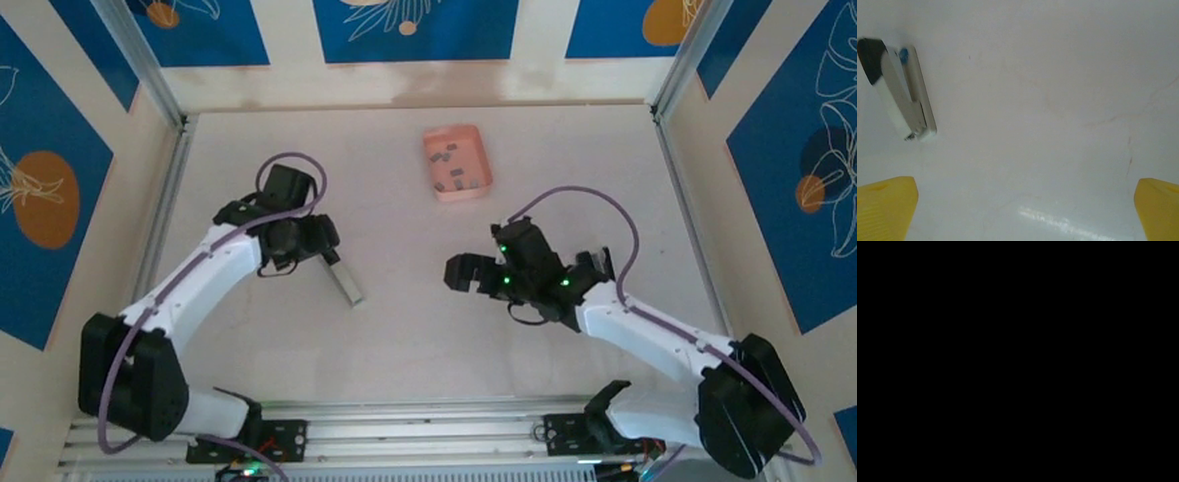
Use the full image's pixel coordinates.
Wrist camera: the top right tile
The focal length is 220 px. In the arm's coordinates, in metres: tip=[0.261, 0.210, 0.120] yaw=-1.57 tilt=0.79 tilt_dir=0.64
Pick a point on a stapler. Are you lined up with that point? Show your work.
Stapler: pixel (898, 95)
Where the gripper would land if it went straight down: (1089, 165)
Error right in the image ≈ -0.221 m
Error up in the image ≈ 0.075 m
Image right, in the arm's axes = (cos(yaw), sin(yaw)) = (cos(-1.57), sin(-1.57)) = (0.001, -1.000)
Image up, in the arm's axes = (-sin(yaw), cos(yaw)) = (1.000, 0.001)
Move = error right × image right + error up × image up = -0.221 × (0.001, -1.000) + 0.075 × (1.000, 0.001) = (0.075, 0.221) m
Goal = tip + move = (0.261, 0.210) + (0.075, 0.221) = (0.336, 0.431) m
Distance to move = √(0.075² + 0.221²) = 0.233 m
Lined up (within 0.02 m)? 0.233 ≥ 0.02, so no
